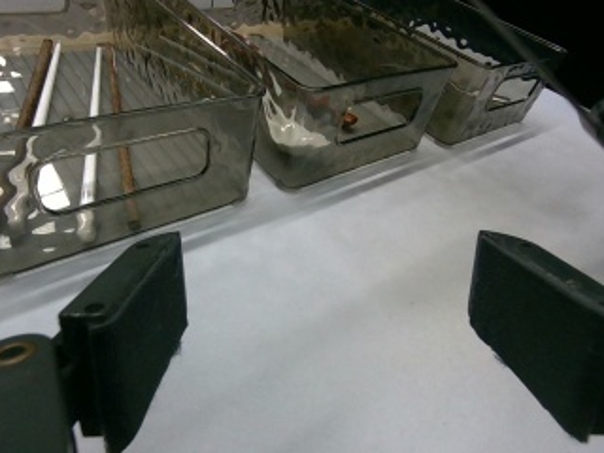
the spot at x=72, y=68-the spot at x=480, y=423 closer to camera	the spot at x=480, y=423
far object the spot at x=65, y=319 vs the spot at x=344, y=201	the spot at x=344, y=201
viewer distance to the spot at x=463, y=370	20.7 cm
